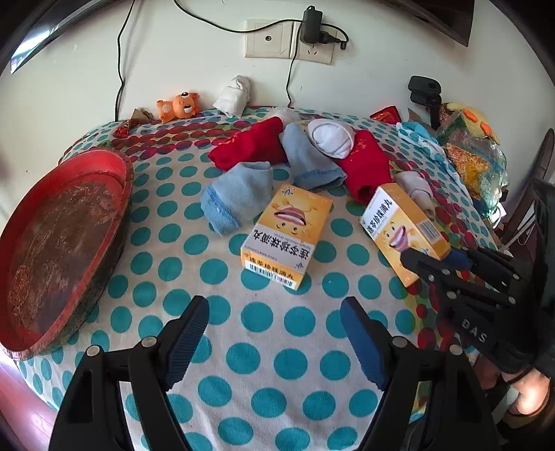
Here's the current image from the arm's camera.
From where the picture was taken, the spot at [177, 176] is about 24.6 cm away.
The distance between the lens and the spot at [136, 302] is 15.1 cm.
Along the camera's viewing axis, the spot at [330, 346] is 14.6 cm out.
